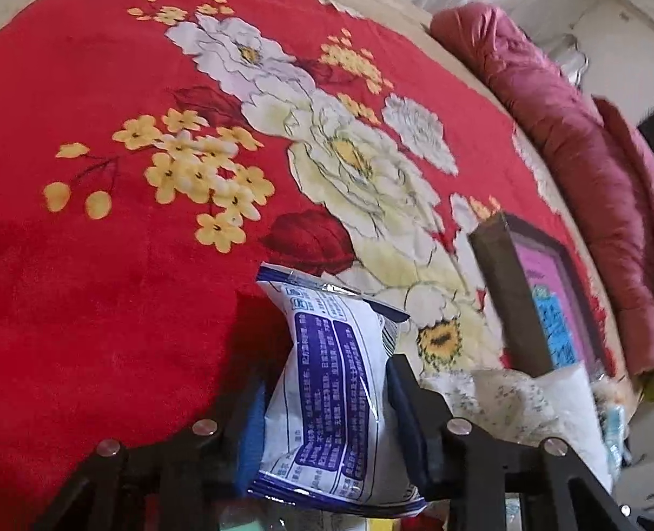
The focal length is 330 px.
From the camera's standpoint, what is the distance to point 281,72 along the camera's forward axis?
10.39 inches

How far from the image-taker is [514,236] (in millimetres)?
314

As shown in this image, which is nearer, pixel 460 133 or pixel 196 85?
pixel 196 85

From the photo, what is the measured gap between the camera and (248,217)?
0.163m

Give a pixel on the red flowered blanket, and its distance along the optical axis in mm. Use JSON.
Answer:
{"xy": [67, 225], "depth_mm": 108}

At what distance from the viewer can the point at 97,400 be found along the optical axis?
90 millimetres

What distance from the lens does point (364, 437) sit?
88 millimetres

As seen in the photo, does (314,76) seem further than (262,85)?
Yes

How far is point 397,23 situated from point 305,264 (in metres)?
0.811

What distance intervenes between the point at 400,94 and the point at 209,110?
267mm

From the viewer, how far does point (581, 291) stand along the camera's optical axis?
1.166 feet

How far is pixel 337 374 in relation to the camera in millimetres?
97

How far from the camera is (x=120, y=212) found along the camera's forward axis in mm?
125

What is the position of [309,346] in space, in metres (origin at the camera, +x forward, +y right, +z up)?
(0.100, -0.006, -0.025)

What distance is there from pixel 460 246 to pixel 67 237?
0.266 metres

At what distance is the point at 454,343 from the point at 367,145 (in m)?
0.175

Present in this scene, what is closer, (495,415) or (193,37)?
(495,415)

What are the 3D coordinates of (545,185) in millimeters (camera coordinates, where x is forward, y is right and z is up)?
(596, 474, 179)
